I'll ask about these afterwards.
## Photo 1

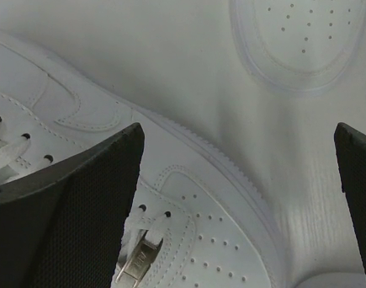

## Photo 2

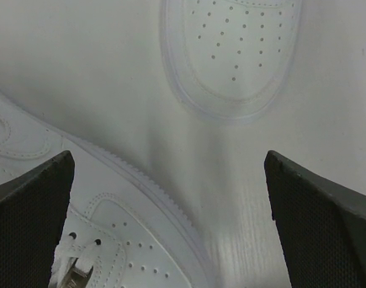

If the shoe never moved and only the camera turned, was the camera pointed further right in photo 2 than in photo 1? yes
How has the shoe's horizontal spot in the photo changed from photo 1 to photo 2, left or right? left
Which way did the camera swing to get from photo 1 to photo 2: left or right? right
